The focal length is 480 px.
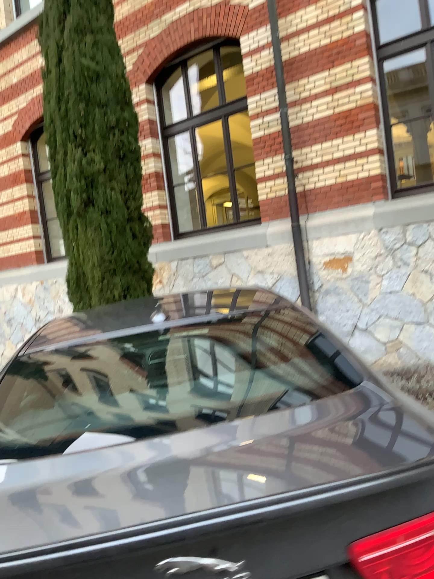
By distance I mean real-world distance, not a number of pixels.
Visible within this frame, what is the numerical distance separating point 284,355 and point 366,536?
81 cm

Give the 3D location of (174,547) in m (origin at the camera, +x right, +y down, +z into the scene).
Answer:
(-0.07, 0.47, 0.85)

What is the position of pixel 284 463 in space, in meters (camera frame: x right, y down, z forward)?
(0.15, 0.39, 1.04)

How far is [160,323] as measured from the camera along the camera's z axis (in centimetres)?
186

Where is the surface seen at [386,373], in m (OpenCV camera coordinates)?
(1.53, 0.81, 4.32)

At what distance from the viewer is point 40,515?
978 millimetres

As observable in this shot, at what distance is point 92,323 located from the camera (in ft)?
6.50

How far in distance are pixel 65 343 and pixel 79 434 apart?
0.60 metres

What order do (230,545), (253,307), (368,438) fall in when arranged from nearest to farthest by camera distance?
(230,545) < (368,438) < (253,307)

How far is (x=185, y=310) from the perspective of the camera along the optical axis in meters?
1.89

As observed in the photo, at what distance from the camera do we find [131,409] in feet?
4.68

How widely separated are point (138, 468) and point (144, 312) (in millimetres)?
923

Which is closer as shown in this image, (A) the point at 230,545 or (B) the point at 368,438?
(A) the point at 230,545

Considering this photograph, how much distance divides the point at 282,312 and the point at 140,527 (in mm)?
1112

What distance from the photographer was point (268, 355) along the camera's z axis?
1.73 metres

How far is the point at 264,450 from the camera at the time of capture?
1.08m

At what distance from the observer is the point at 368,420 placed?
124 centimetres

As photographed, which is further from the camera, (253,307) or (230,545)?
(253,307)

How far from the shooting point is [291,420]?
1254mm

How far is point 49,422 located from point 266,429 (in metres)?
0.68

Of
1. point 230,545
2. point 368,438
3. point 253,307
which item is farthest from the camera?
point 253,307

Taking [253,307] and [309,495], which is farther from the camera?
[253,307]

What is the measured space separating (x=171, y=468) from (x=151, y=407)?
1.12 ft
